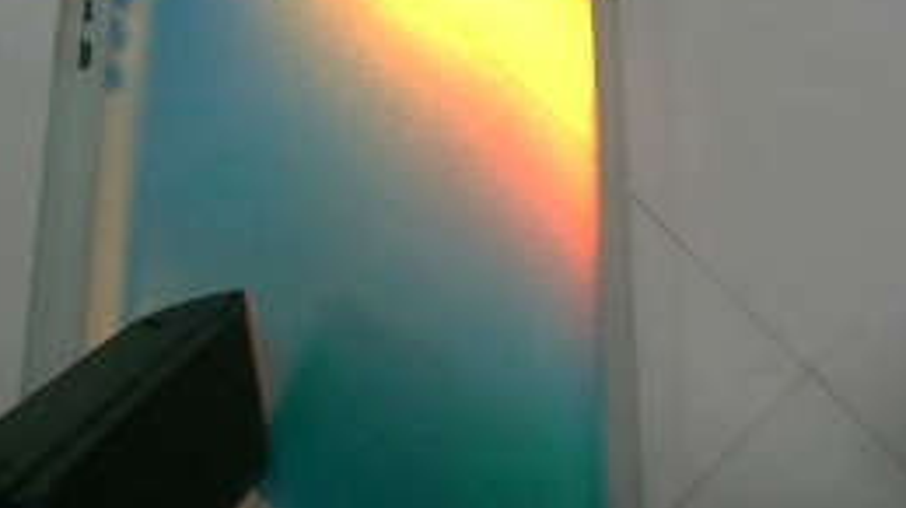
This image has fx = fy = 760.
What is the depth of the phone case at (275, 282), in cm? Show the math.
Real span ≈ 8.1 cm
Endpoints: (36, 282), (627, 282)
Apparent span = 627 − 36 = 591 px
Depth = focal length × real span / apparent span = 760 × 8.1 / 591 = 10.4 cm
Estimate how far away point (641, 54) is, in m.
0.106
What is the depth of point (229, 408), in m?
0.078
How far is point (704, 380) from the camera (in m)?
0.098
